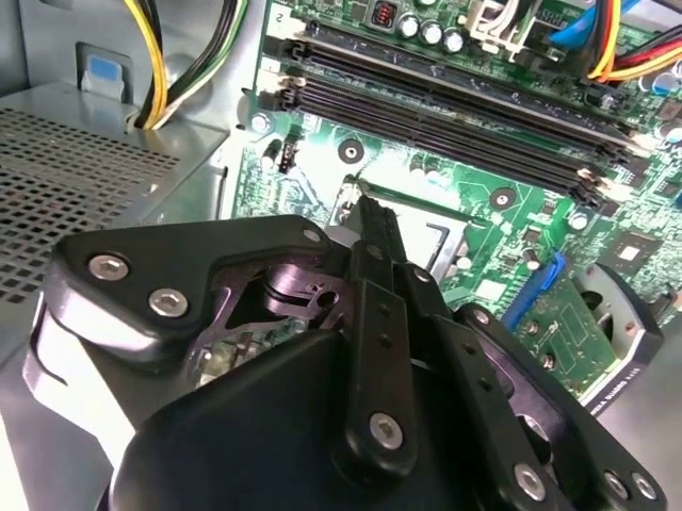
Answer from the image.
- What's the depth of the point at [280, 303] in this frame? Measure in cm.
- 11.1 cm
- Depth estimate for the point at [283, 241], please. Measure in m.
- 0.104 m
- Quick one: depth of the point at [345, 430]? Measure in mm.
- 62 mm
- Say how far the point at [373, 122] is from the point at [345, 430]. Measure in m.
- 0.147 m
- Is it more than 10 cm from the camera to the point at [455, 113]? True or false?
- true
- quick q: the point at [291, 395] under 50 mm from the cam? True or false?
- false
